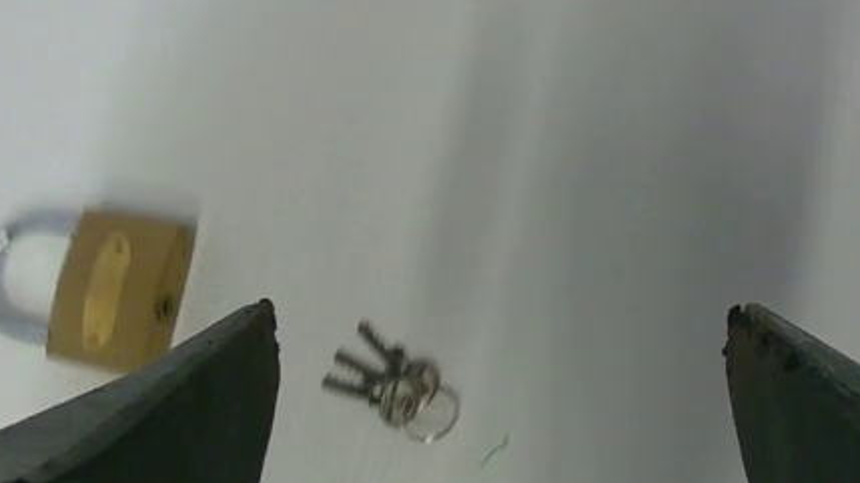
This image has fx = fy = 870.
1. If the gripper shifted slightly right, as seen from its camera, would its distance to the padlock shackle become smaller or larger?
larger
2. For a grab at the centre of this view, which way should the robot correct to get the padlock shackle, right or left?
left
